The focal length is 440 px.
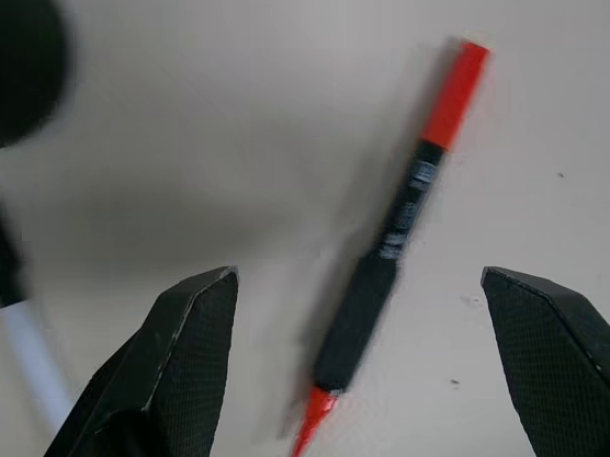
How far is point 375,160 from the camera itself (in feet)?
0.450

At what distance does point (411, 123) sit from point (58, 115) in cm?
11.0

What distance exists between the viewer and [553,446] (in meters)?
0.071

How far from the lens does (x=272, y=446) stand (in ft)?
0.467

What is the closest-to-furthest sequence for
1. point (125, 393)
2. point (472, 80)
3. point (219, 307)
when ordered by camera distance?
point (125, 393)
point (219, 307)
point (472, 80)

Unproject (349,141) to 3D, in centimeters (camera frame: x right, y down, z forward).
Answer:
(1.4, -2.7, 13.7)

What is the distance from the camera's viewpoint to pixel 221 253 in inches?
5.48

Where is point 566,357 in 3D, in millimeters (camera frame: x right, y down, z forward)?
(42, 21, 67)

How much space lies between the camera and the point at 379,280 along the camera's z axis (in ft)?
0.437

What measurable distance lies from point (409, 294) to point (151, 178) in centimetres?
9.0

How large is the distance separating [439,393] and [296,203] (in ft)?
0.256

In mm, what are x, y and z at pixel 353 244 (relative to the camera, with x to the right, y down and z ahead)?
(16, 5, 139)

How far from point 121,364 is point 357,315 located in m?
0.081

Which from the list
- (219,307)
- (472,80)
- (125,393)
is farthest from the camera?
(472,80)

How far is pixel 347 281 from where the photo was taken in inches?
5.48

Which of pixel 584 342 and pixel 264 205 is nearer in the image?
pixel 584 342

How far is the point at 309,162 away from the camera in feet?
0.451

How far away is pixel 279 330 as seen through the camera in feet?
0.462

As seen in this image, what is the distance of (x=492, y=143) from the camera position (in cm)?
13.6

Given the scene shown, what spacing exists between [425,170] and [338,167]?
0.027 m

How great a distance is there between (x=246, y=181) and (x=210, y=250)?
0.025 m

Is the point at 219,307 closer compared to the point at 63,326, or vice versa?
the point at 219,307
